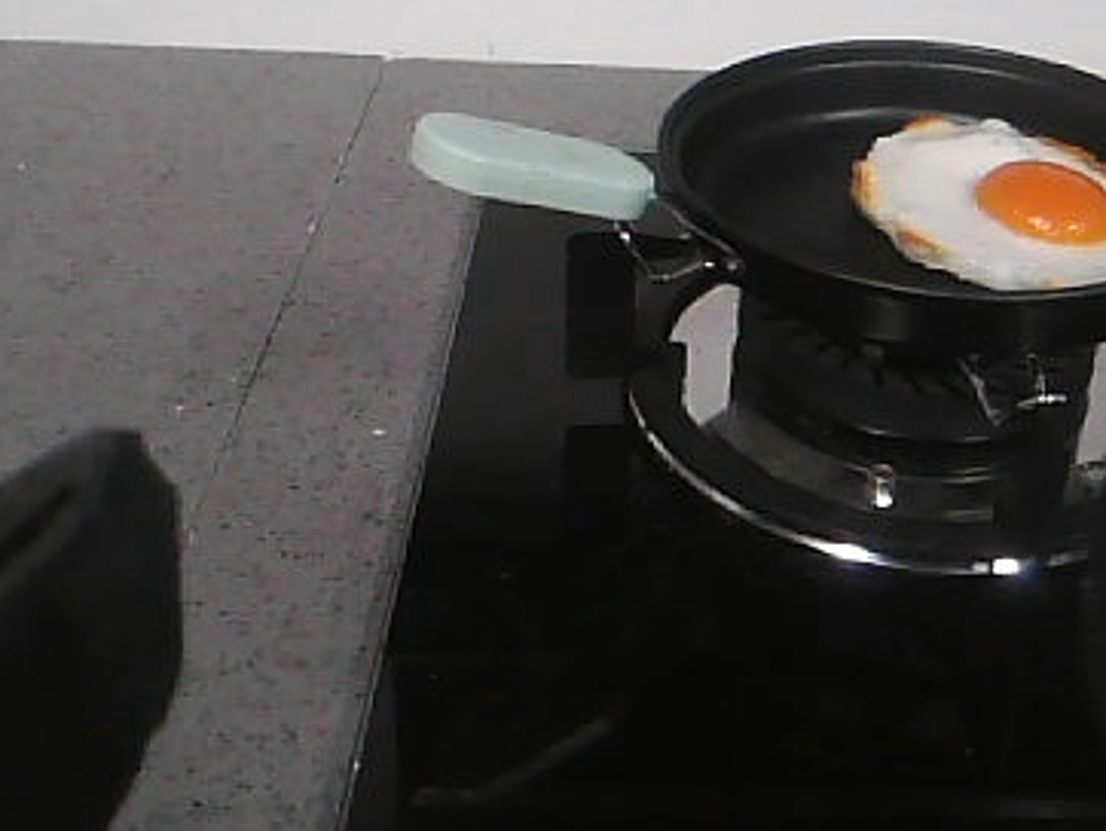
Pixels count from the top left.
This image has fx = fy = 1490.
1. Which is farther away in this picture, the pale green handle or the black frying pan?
black frying pan
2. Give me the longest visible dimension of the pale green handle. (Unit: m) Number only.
0.062
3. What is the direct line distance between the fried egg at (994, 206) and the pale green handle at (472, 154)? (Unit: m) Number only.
0.158
